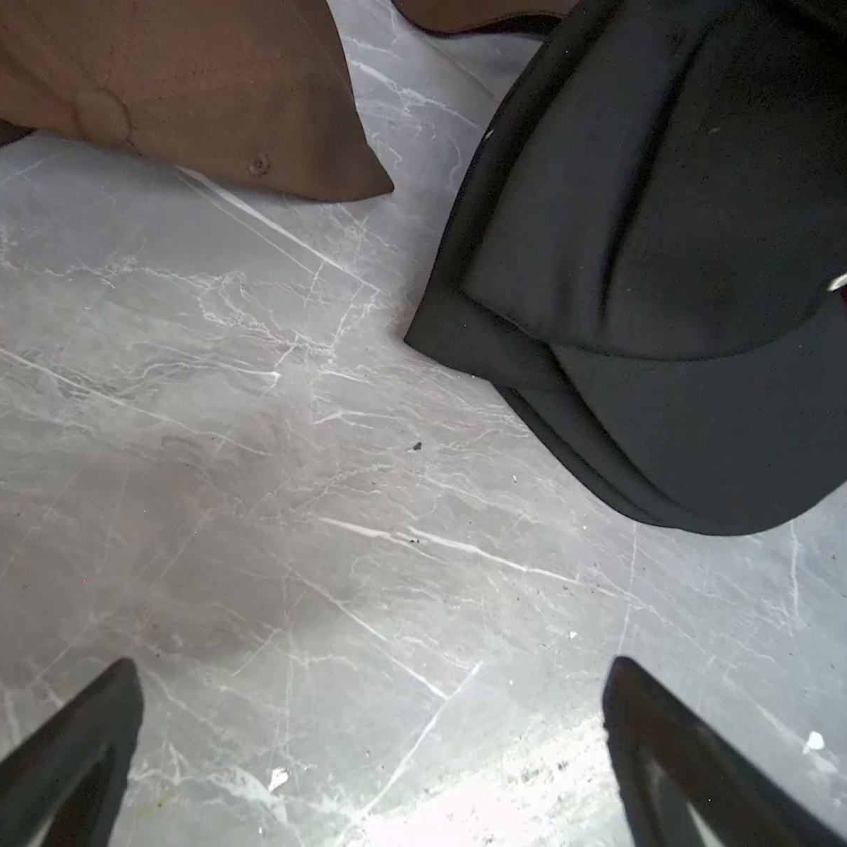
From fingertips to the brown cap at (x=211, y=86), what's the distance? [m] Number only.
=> 0.188
